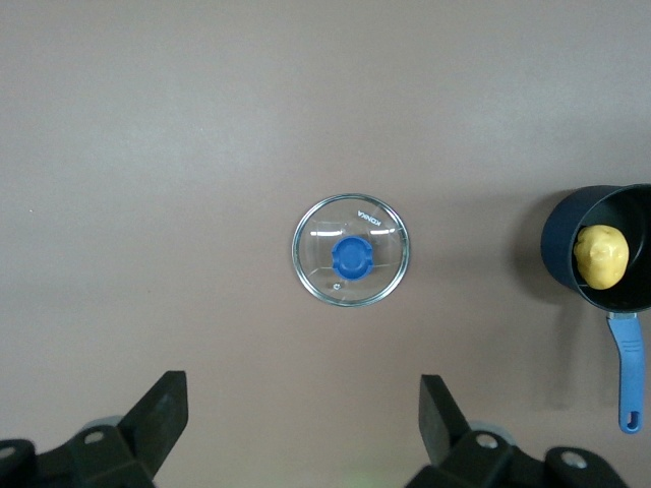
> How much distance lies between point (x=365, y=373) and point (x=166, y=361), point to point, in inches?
My estimate is 12.6 in.
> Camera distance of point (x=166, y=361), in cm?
The camera is 62.8 cm from point (x=166, y=361).
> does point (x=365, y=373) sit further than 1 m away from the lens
No.
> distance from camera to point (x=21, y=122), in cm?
55.6 cm.
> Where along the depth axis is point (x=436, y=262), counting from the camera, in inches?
23.4 in.
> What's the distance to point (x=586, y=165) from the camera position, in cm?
Estimated at 56.3 cm.
